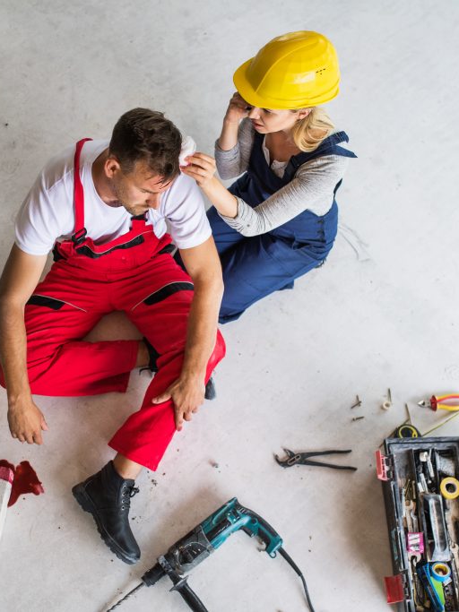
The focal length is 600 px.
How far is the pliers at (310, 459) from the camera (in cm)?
202.9
